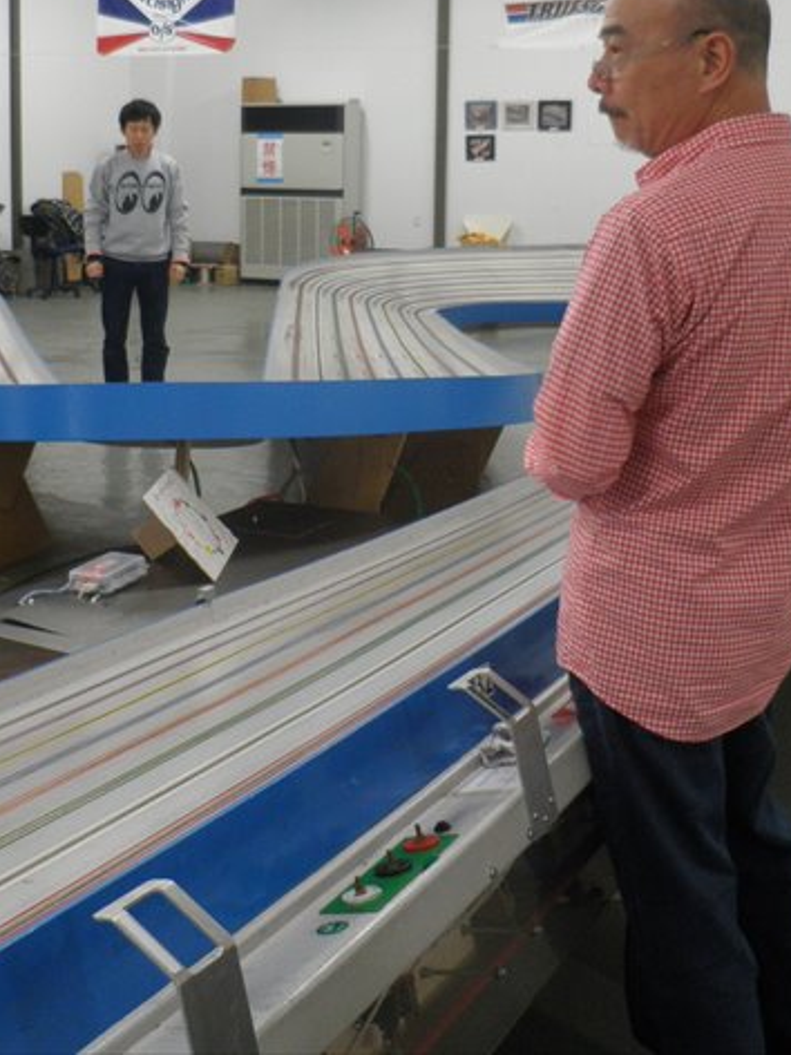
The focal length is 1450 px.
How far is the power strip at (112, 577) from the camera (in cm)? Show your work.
Endpoints: (69, 590), (145, 557)
Physical size ≈ 24.4 cm
Apparent size = √((145 − 69)² + (590 − 557)²) = 83 px
Distance = focal length × physical size / apparent size = 1450 × 24.4 / 83 = 426.3 cm
